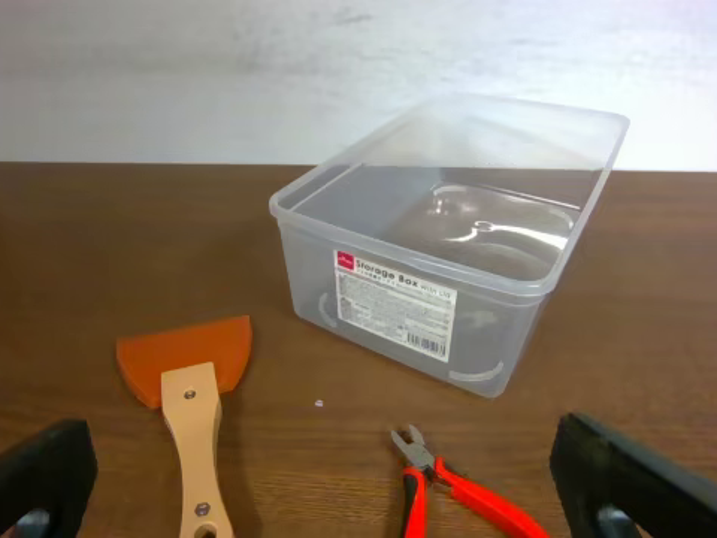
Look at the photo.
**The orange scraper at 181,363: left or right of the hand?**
left

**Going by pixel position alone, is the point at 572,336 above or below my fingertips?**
above

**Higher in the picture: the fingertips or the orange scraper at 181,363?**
the orange scraper at 181,363

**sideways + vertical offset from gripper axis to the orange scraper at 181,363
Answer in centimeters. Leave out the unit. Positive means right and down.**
-9.8, 13.0

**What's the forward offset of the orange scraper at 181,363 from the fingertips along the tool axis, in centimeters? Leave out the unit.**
19.8

